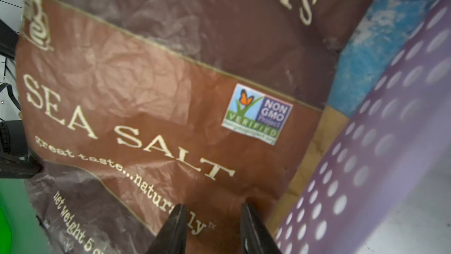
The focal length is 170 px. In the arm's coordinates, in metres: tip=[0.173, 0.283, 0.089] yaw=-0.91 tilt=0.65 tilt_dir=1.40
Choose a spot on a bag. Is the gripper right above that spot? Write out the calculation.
Bag: at (213, 205)
Spot straight below the gripper: (214, 213)
Offset right in the picture ≈ 0.001 m
Offset up in the picture ≈ 0.006 m
Picture right, in the arm's axes = (cos(yaw), sin(yaw)) = (cos(-0.91), sin(-0.91)) = (0.614, -0.790)
Picture up, in the arm's axes = (-sin(yaw), cos(yaw)) = (0.790, 0.614)
Move = offset right · picture right + offset up · picture up = 0.001 · (0.614, -0.790) + 0.006 · (0.790, 0.614) = (0.005, 0.003) m
New position = tip + move = (0.173, 0.283) + (0.005, 0.003) = (0.178, 0.286) m
Length of the move = √(0.005² + 0.003²) = 0.006 m
Lined up (within 0.02 m)? 0.006 < 0.02, so yes
